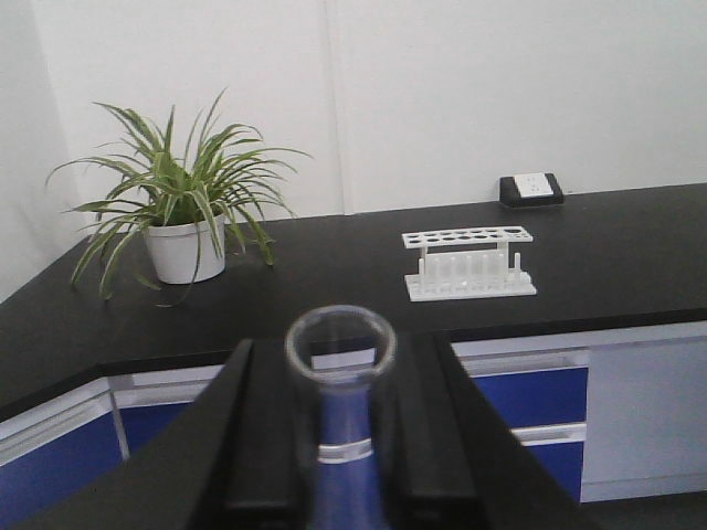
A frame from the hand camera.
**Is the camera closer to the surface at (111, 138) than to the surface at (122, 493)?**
no

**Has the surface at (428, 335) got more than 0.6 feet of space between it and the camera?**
no

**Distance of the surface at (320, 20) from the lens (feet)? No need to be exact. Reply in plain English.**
It's about 5 feet away.

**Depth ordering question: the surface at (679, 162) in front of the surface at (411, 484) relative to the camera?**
no

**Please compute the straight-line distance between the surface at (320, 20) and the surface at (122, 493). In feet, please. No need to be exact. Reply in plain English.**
Estimated: 5 feet.

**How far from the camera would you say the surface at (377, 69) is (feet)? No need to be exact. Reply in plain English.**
5 feet.

